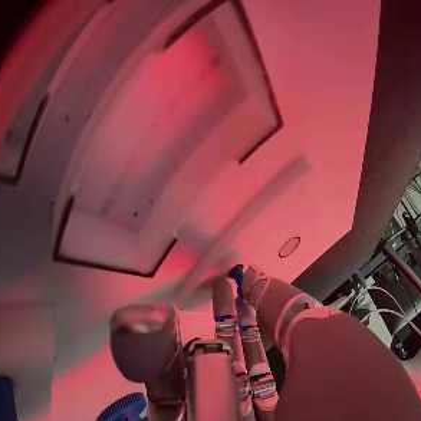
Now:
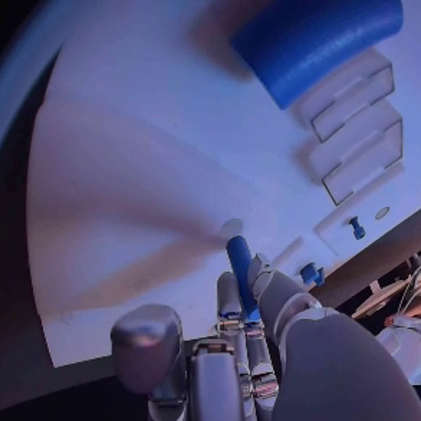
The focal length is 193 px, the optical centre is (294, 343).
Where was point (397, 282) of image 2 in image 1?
[341, 298]
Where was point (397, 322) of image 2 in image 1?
hidden
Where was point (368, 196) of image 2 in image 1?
[251, 226]
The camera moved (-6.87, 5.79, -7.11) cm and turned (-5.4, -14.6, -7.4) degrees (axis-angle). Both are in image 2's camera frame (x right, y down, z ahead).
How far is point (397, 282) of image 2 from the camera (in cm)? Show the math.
Same point in image 1: (341, 298)
Lens distortion: too large to triangulate
Depth ≈ 151.4 cm
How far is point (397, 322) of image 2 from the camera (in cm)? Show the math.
Same point in image 1: hidden, so can't triangulate
Depth ≈ 32.4 cm
